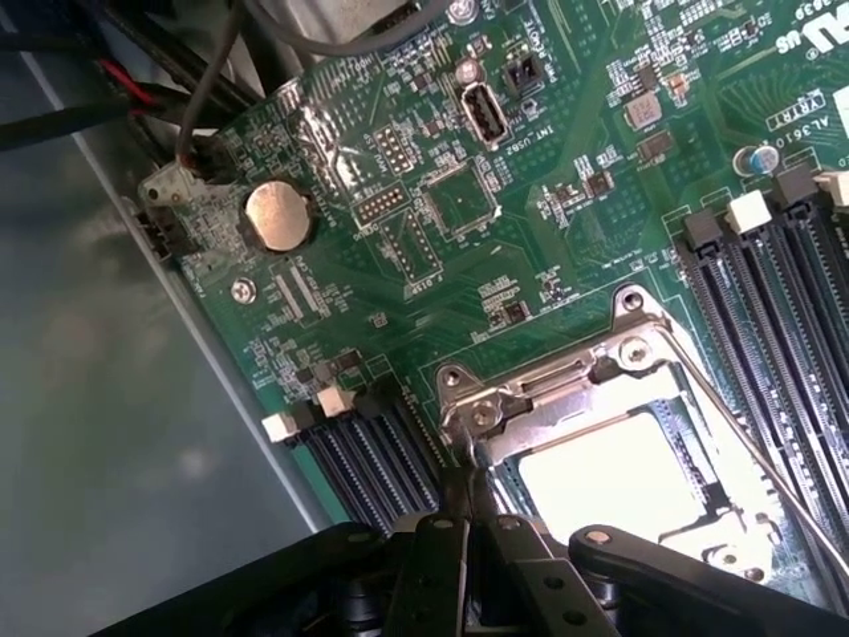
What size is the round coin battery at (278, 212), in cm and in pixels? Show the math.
Actual size ≈ 2.0 cm
Opposite edges: (263, 183), (297, 246)
Size in the image = √((297 - 263)² + (246 - 183)²) = 72 px
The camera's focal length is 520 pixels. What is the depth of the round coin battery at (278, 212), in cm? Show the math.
Depth = focal length × actual size / size in the image = 520 × 2.0 / 72 = 14.4 cm
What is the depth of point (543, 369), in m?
0.15
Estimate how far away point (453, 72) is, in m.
0.14
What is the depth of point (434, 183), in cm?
14.5
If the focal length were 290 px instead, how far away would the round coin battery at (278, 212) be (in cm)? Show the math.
Depth = focal length × actual size / size in the image = 290 × 2.0 / 72 = 8.1 cm
